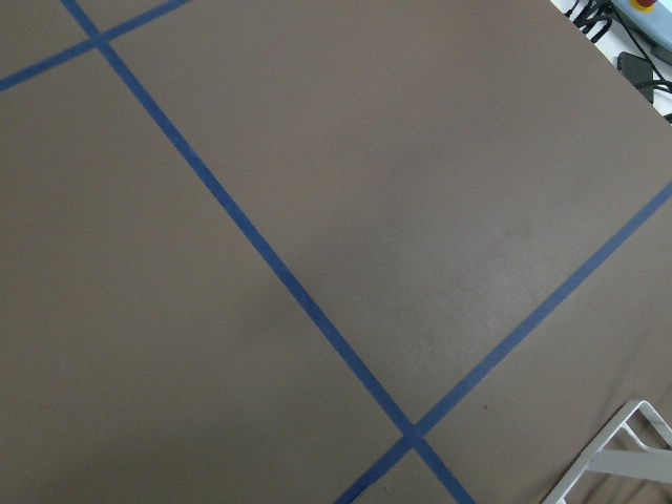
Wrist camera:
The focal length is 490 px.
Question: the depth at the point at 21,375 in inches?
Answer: 12.3 inches

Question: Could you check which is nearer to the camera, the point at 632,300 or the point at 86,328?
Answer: the point at 86,328

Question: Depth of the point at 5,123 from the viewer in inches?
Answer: 14.1 inches

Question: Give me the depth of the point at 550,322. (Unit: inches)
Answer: 15.3 inches

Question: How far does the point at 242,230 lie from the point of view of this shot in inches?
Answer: 14.5 inches

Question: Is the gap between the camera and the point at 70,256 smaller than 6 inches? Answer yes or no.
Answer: no

